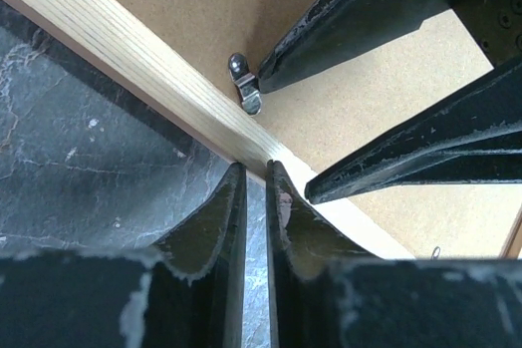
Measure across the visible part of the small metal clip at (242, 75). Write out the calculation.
Real span ≈ 2.3 cm
Edge pixels: (235, 53), (256, 113)
Apparent span = √((256 - 235)² + (113 - 53)²) = 64 px
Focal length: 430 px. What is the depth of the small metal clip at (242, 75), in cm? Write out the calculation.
Depth = focal length × real span / apparent span = 430 × 2.3 / 64 = 15.5 cm
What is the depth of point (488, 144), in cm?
11.5
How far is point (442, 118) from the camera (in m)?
0.103
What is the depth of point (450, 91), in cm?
23.9
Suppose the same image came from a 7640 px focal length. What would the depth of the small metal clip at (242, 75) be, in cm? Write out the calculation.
Depth = focal length × real span / apparent span = 7640 × 2.3 / 64 = 274.6 cm
